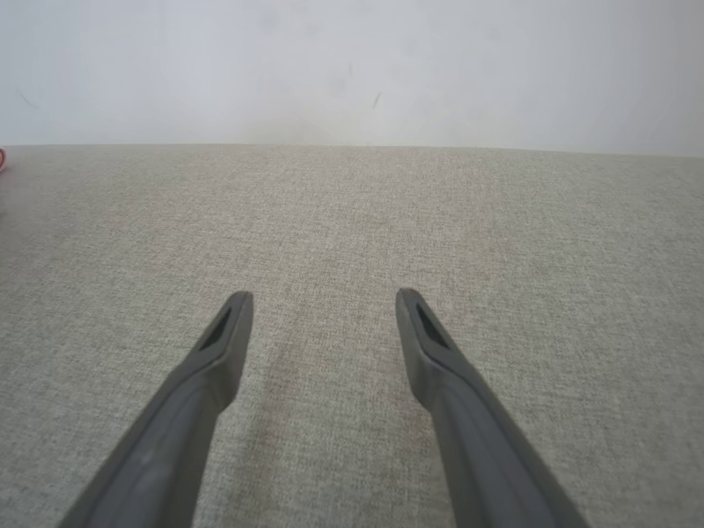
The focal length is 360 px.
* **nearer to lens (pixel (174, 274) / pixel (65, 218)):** Pixel (174, 274).
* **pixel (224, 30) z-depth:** 439 mm.
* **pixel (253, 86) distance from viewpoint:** 477 mm.
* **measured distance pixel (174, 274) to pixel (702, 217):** 295 mm.
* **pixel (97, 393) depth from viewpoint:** 133 mm.
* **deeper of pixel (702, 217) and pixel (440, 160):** Pixel (440, 160).
